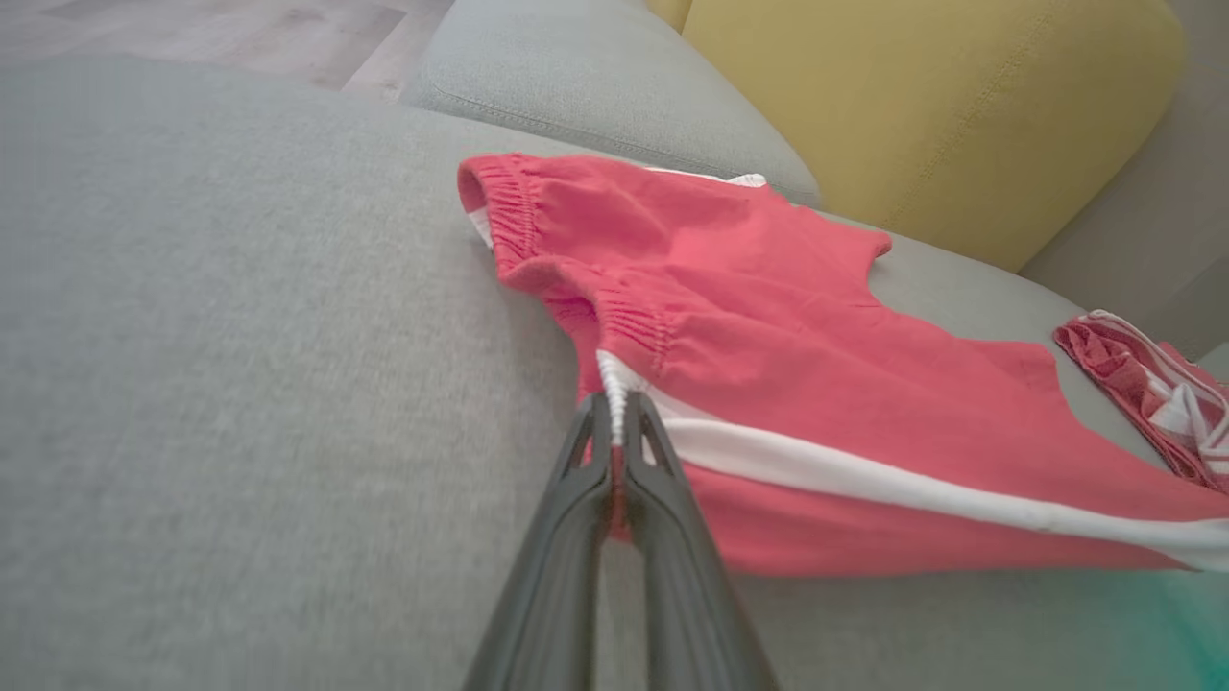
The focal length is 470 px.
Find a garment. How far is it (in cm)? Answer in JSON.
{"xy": [842, 471], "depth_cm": 13.2}
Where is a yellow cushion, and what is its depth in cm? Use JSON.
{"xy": [962, 108], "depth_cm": 53.5}
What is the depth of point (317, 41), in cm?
136.1
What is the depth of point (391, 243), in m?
0.206
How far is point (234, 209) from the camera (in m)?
0.195
